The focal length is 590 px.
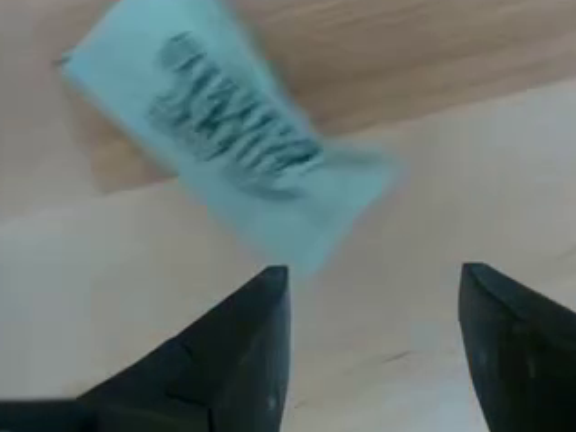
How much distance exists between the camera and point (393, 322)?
0.136m

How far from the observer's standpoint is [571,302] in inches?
5.18

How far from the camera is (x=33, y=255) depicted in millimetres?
136

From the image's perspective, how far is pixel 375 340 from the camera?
13.9cm

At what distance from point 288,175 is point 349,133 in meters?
0.016

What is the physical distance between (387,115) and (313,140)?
0.016 meters

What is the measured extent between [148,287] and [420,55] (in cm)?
7.9

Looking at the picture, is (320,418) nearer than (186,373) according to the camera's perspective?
No

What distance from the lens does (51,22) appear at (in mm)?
116

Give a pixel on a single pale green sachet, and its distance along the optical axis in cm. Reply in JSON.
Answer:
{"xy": [224, 131], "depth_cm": 11.8}

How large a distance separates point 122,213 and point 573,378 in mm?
96

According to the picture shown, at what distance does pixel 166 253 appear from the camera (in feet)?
0.438

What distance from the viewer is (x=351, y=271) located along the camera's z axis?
13.2 centimetres

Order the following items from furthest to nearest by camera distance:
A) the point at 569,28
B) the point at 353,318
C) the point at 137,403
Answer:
the point at 353,318 → the point at 569,28 → the point at 137,403

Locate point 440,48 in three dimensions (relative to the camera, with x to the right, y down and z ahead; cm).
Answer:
(3.0, -3.3, 11.3)

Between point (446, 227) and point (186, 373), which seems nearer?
point (186, 373)

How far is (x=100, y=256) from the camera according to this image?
0.135 m

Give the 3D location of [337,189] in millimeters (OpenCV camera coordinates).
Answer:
(11, -6, 125)
